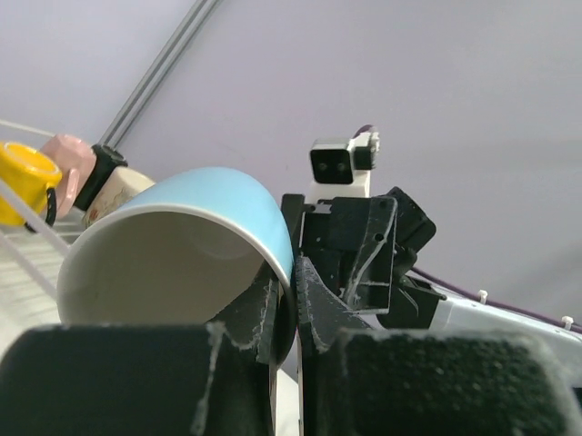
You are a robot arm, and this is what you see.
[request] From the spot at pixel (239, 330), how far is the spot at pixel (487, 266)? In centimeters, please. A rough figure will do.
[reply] Roughly 72 cm.
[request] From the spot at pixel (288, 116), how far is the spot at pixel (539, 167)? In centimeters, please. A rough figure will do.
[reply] Roughly 49 cm.
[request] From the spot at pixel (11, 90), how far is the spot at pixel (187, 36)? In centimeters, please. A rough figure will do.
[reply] Roughly 36 cm.
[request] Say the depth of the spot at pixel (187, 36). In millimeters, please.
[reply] Roughly 773 mm.
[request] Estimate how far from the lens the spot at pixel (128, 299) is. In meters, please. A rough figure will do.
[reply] Roughly 0.15 m.
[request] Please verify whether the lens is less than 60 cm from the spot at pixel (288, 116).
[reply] No.
